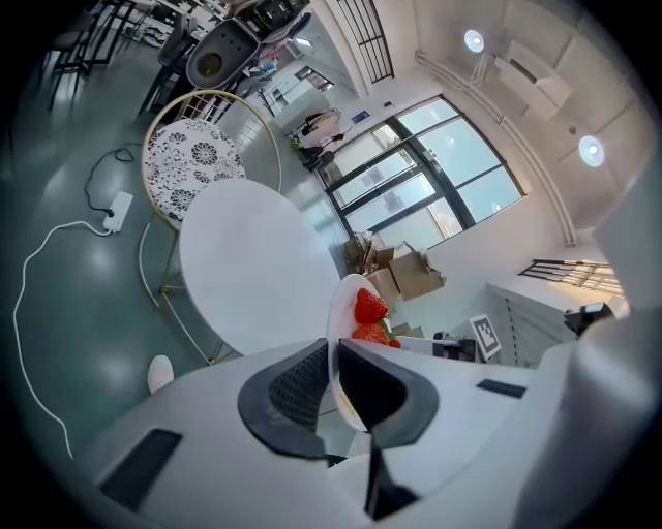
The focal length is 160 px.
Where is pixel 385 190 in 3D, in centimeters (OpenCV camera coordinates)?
(120.0, -162.6, 326.2)

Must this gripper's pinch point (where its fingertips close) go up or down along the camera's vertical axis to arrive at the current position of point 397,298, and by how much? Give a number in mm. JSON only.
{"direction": "down", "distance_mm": 574}

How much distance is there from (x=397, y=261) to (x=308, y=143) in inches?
130.52

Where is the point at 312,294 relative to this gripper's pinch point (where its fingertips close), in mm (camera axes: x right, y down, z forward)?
(-56, 28, 271)

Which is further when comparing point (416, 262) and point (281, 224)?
point (416, 262)

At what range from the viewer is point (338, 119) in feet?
9.46

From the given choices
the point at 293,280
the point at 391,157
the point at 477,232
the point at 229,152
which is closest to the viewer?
the point at 293,280

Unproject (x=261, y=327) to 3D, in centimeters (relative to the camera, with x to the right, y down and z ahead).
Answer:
(-10.7, 9.8, 21.5)

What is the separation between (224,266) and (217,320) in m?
0.09

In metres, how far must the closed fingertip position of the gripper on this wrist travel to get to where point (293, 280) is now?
0.25

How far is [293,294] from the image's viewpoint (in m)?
0.32

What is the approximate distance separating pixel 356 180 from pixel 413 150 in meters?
1.53

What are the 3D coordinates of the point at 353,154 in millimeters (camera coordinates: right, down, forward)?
(534, -2749, 3503)

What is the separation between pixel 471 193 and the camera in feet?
8.15

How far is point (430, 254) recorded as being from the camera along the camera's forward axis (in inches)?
109.22

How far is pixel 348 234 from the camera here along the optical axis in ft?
11.77

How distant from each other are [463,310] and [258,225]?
3.64m

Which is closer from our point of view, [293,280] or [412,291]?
[293,280]

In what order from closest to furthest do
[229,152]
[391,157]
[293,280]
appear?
1. [293,280]
2. [229,152]
3. [391,157]

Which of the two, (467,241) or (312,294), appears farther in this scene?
(467,241)

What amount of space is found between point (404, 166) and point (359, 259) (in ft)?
8.08

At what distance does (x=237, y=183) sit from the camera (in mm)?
304

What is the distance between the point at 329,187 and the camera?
3687mm

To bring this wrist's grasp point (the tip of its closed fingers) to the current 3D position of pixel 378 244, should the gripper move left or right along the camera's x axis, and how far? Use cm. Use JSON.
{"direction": "right", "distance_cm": 91.4}

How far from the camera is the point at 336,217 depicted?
3.51 m

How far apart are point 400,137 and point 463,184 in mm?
1824

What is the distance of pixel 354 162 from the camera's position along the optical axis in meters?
3.51
